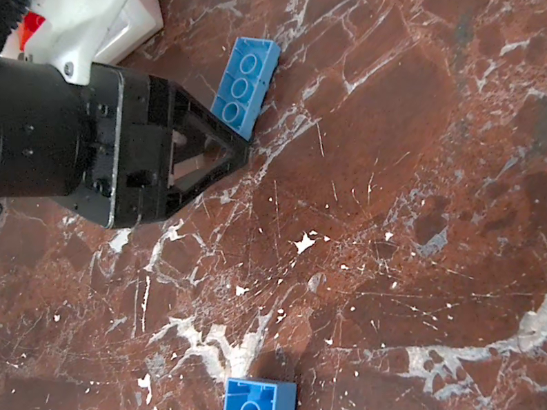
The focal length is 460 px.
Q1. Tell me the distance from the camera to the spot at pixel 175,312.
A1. 312 millimetres

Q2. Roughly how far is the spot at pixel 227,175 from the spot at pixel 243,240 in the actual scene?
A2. 39 millimetres

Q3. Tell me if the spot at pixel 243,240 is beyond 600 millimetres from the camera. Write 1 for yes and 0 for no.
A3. 0

